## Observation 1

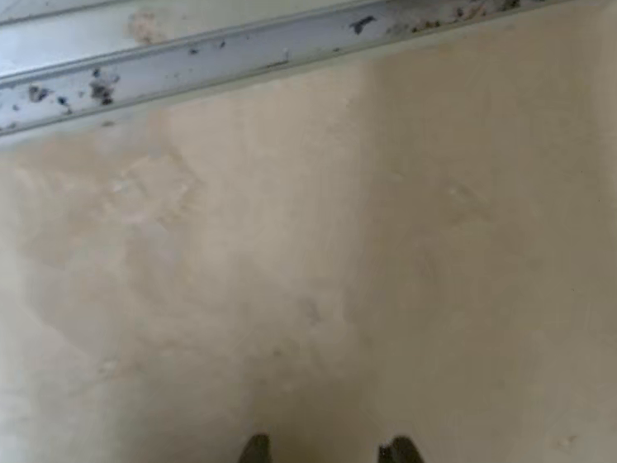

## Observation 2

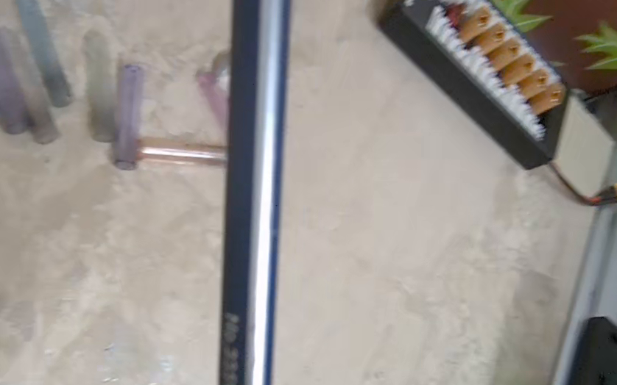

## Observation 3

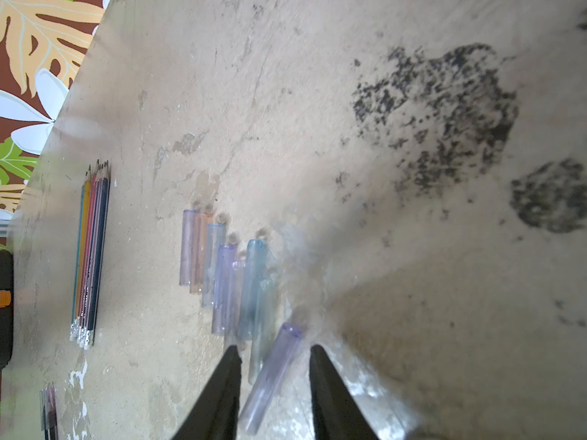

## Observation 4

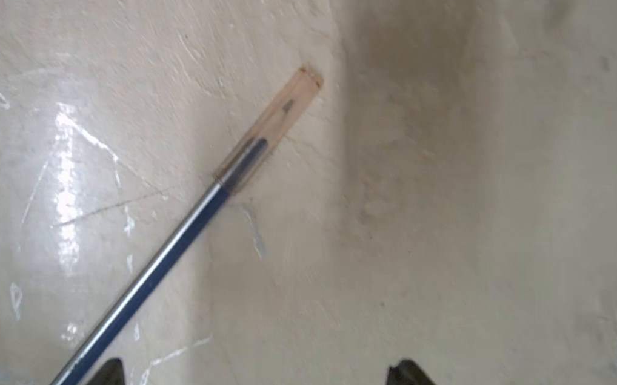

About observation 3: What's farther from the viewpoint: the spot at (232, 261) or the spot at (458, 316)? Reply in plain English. The spot at (232, 261), by depth.
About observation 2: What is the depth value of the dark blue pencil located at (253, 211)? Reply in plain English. Looks like 5.9 centimetres.
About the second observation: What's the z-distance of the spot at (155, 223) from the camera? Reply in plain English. The spot at (155, 223) sits about 22.1 centimetres away.
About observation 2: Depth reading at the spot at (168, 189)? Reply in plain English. 23.0 centimetres from the camera.
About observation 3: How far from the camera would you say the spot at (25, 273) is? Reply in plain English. Roughly 45.8 centimetres.
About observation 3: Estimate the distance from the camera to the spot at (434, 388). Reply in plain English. I'd estimate 9.0 centimetres.
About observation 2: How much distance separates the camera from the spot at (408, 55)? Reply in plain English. Estimated at 33.9 centimetres.
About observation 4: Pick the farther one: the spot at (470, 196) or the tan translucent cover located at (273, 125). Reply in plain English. The spot at (470, 196), by depth.
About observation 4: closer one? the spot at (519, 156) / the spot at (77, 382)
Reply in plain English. The spot at (77, 382) is nearer.
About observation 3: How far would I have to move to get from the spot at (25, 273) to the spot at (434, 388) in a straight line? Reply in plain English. Best guess: 70.4 centimetres.
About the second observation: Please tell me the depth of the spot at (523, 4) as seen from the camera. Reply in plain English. About 47.0 centimetres.
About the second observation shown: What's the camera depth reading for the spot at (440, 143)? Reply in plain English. The depth is 33.6 centimetres.
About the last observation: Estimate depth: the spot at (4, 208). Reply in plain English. The depth is 12.5 centimetres.
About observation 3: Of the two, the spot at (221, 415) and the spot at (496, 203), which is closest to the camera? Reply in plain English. It looks like the spot at (221, 415) is nearer.
